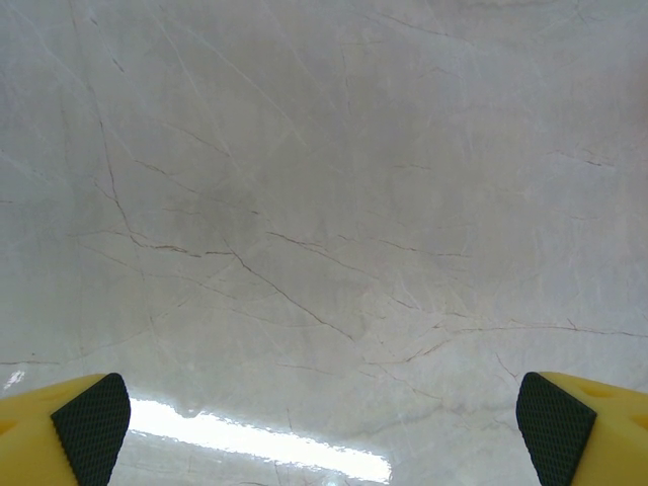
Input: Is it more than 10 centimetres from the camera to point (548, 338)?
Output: yep
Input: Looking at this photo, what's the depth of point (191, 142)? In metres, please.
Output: 0.144 metres
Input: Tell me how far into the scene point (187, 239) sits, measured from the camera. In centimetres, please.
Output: 14.5 centimetres
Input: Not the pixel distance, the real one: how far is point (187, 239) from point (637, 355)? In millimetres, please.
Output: 228 millimetres
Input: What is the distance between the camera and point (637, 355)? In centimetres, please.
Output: 20.3 centimetres
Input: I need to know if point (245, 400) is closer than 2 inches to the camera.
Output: nope
